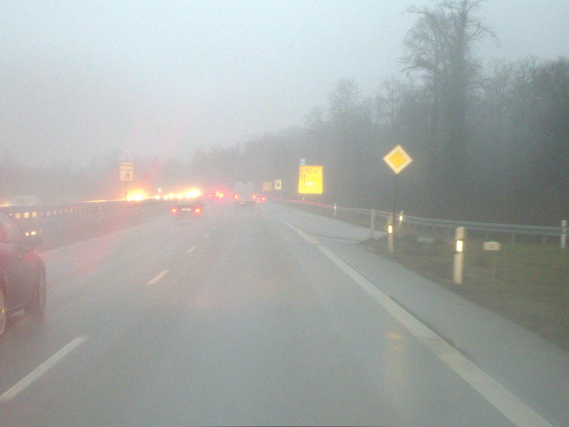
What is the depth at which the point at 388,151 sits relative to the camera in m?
33.1

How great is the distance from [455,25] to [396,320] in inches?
317

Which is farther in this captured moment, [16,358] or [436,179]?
[436,179]

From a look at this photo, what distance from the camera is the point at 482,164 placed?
108 feet

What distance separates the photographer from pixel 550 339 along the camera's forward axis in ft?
43.5

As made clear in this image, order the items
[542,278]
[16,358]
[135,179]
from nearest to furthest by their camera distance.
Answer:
[16,358]
[542,278]
[135,179]

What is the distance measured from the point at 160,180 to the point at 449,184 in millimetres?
36412

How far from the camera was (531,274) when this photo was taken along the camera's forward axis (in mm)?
24198

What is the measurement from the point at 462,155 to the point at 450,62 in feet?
8.20

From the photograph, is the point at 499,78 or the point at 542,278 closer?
the point at 542,278

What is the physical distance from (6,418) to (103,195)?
59590 millimetres

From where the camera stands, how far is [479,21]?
107 feet

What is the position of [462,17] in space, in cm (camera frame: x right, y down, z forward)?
(475, -520, 3257)

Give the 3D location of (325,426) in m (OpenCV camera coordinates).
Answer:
(0.27, 1.42, 8.16)

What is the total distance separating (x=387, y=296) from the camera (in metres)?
33.2

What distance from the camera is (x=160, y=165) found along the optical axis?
6763cm

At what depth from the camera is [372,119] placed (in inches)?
1305

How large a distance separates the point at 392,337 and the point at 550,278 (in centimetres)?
1027

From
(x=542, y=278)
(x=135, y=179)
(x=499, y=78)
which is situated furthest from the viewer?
(x=135, y=179)

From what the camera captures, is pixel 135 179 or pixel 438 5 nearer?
pixel 438 5

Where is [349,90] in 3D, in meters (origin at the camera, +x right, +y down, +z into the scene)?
(1.76, -3.32, 33.08)

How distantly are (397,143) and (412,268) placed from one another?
3.41 meters

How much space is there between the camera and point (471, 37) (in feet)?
107
